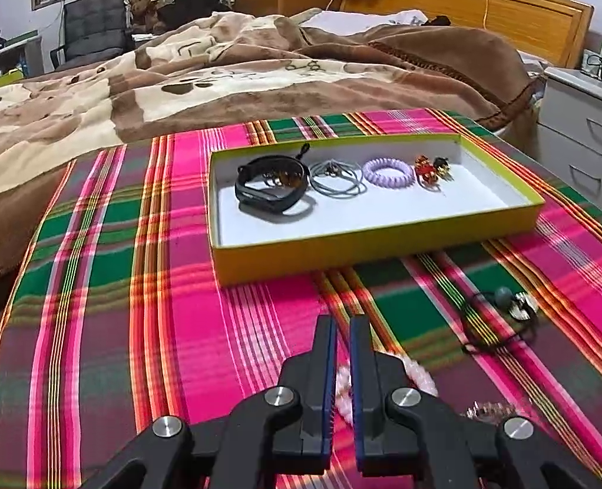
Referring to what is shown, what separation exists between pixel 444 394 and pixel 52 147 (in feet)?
2.431

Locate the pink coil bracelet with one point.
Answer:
[425,376]

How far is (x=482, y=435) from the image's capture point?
0.061 m

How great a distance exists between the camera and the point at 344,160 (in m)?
0.368

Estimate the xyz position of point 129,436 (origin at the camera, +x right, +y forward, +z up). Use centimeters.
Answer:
(-9.4, 15.7, -10.1)

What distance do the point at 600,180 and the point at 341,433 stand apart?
38.11 inches

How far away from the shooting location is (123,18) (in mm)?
1858

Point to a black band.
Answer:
[272,188]

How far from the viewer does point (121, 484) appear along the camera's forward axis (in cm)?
5.0

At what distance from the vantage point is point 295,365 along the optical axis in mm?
92

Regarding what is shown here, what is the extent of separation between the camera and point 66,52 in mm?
1779

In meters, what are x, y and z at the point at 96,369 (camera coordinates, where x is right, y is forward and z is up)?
(-0.127, 0.187, -0.076)

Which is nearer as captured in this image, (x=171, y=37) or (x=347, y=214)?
(x=347, y=214)

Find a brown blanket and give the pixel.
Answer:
(234,73)

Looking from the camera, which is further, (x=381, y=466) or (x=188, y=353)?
(x=188, y=353)

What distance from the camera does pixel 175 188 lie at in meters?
0.347

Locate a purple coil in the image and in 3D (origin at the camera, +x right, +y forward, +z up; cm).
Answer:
(388,171), at (9.1, 36.8, 7.7)

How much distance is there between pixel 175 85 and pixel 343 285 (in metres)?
0.763

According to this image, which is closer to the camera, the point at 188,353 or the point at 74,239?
the point at 188,353

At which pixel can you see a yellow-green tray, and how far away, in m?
[381, 243], 0.250 m

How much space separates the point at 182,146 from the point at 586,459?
489mm

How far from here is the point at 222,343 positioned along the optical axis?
0.685ft
